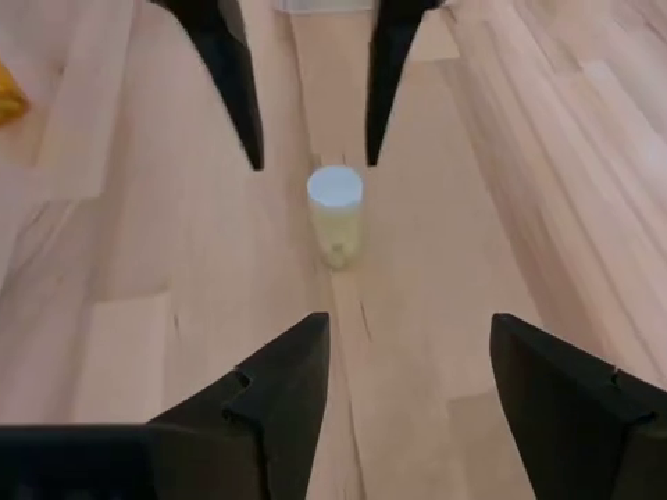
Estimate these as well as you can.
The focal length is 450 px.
Question: For point [567, 70] and the small medicine bottle at [335, 210], which is farther from the camera? Tell me briefly.
Answer: Point [567, 70].

Question: Looking at this photo, what's the depth of point [639, 54]? A rough figure will do. Tell me briefly.
Answer: 367 millimeters or so.

Question: the depth at point [488, 75]? A rough figure will do. Tell me briefly.
Answer: Around 359 millimeters.

Question: Which is the far one, point [574, 427] or point [503, 164]? Answer in a sentence.
Answer: It would be point [503, 164].

Question: camera to point [335, 42] distance pls
A rough figure will do. Answer in a sentence.
Answer: It's 390 millimeters away.

Question: Tell me the distance from the viewpoint to point [471, 36]. A rough figure will do. Tell me briefly.
Answer: Roughly 389 millimeters from the viewpoint.

Question: So how far is point [335, 42] from the small medicine bottle at [335, 210]? A rough figure will do. Answer in a sentence.
Answer: It comes to 230 millimeters.

